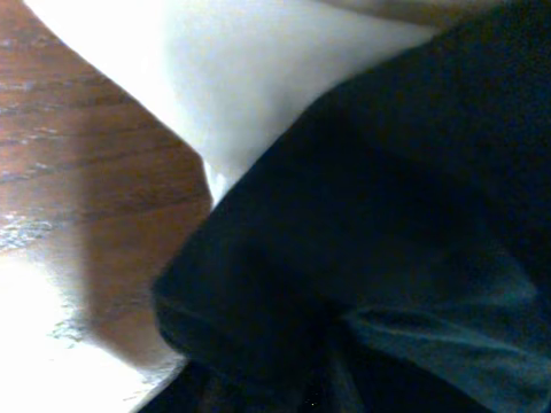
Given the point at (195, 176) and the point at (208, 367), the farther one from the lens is the point at (195, 176).
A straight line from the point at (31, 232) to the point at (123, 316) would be 3 cm long.
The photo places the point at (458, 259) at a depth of 10 cm.
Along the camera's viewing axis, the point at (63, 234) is 9 cm out.
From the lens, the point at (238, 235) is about 9 cm away.
